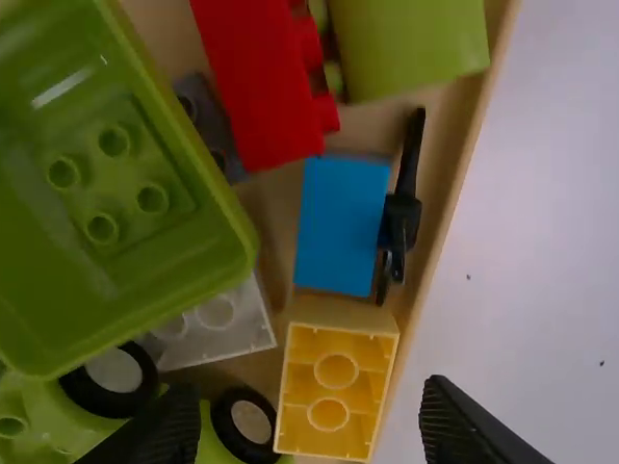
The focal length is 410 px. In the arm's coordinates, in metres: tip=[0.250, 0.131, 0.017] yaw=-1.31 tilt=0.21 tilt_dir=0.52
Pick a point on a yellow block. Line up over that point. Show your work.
Yellow block: pixel (337, 394)
Spot straight below the gripper: (316, 349)
Error right in the image ≈ 0.006 m
Error up in the image ≈ -0.015 m
Image right, in the arm's axes = (cos(yaw), sin(yaw)) = (cos(-1.31), sin(-1.31)) = (0.258, -0.966)
Image up, in the arm's axes = (-sin(yaw), cos(yaw)) = (0.966, 0.258)
Move = error right × image right + error up × image up = 0.006 × (0.258, -0.966) + (-0.015) × (0.966, 0.258) = (-0.013, -0.010) m
New position = tip + move = (0.250, 0.131) + (-0.013, -0.010) = (0.237, 0.121) m
Distance to move = √((-0.013)² + (-0.010)²) = 0.016 m
Already lined up (within 0.02 m)? 0.016 < 0.02, so yes
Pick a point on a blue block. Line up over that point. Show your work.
Blue block: pixel (343, 224)
Spot straight below the gripper: (316, 349)
Error right in the image ≈ 0.007 m
Error up in the image ≈ 0.039 m
Image right, in the arm's axes = (cos(yaw), sin(yaw)) = (cos(-1.31), sin(-1.31)) = (0.258, -0.966)
Image up, in the arm's axes = (-sin(yaw), cos(yaw)) = (0.966, 0.258)
Move = error right × image right + error up × image up = 0.007 × (0.258, -0.966) + 0.039 × (0.966, 0.258) = (0.039, 0.003) m
New position = tip + move = (0.250, 0.131) + (0.039, 0.003) = (0.289, 0.134) m
Distance to move = √(0.039² + 0.003²) = 0.039 m
Already lined up (within 0.02 m)? 0.039 ≥ 0.02, so no
